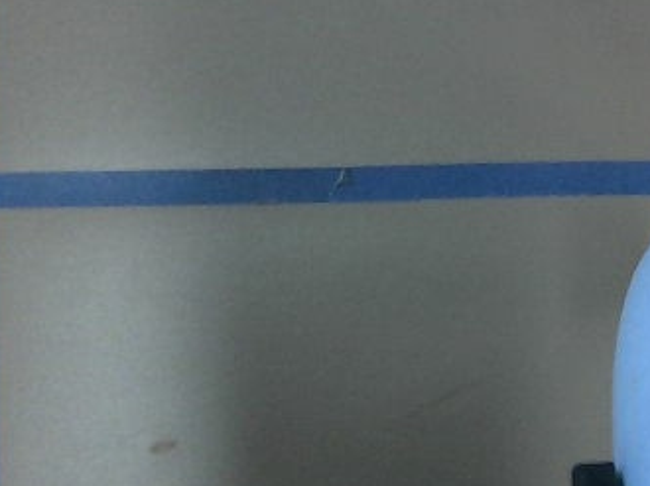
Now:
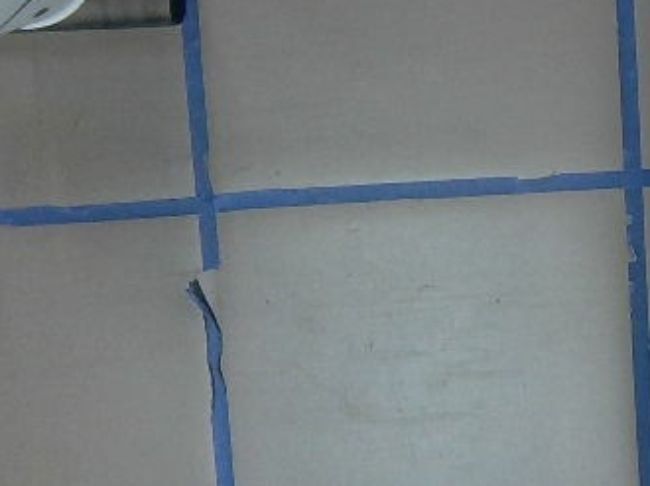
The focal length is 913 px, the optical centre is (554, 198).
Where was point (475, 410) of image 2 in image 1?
out of view
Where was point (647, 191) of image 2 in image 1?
out of view
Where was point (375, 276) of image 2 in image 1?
out of view
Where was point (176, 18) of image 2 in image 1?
out of view
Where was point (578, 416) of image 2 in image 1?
out of view
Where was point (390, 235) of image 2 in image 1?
out of view
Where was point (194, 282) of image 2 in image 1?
out of view
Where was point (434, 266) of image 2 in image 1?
out of view
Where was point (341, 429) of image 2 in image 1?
out of view
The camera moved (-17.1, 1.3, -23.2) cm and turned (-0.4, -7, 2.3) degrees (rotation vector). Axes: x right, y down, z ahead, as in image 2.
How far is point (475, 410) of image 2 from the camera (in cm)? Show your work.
In image 1: out of view, so can't triangulate
Depth by eye: about 51.2 cm
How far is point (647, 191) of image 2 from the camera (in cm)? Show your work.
In image 1: out of view, so can't triangulate
Depth by eye: about 50.1 cm
